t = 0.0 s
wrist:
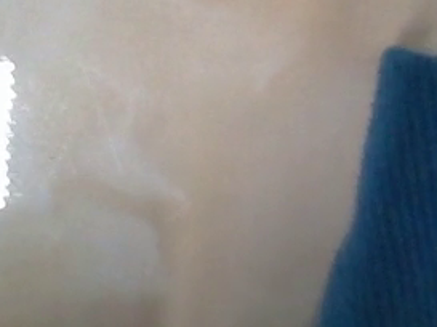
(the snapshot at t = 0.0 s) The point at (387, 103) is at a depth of 84 millimeters.
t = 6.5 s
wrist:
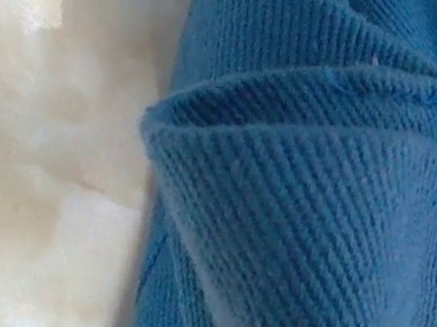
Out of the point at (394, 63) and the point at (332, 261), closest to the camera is the point at (332, 261).
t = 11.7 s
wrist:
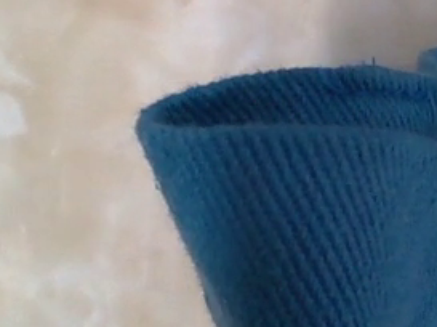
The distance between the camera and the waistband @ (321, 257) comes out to 67 millimeters.
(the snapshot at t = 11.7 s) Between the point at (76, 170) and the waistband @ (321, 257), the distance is 142 millimeters.
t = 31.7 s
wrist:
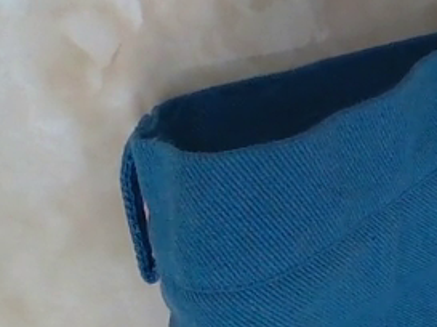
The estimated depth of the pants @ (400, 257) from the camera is 203 millimeters.
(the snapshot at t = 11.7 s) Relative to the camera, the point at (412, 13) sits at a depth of 214 millimeters.
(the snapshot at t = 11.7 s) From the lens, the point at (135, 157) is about 201 millimeters away.
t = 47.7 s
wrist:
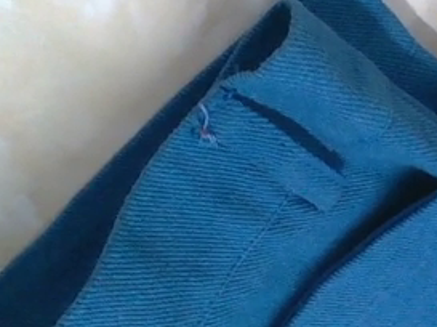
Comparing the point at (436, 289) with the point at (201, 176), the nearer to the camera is the point at (201, 176).
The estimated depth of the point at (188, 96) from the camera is 181 millimeters.
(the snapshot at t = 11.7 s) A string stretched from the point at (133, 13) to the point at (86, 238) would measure 70 millimeters.
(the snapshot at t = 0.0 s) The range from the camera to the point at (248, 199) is 90 millimeters.
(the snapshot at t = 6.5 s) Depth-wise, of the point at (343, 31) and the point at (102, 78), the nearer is the point at (343, 31).
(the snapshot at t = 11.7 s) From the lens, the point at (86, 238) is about 200 millimeters away.
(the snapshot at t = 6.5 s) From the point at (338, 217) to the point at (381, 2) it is 86 millimeters.
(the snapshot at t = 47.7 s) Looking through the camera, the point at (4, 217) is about 191 millimeters away.
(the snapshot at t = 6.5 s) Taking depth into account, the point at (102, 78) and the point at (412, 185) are 73 millimeters apart.
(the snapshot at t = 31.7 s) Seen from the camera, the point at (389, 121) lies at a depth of 175 millimeters.
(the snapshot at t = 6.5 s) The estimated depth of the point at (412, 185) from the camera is 79 millimeters.
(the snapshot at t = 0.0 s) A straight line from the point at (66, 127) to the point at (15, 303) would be 27 millimeters long.
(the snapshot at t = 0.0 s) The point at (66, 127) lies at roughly 90 millimeters from the camera.
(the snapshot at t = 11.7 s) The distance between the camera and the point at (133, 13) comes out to 200 millimeters.
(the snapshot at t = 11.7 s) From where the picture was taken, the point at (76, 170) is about 199 millimeters away.
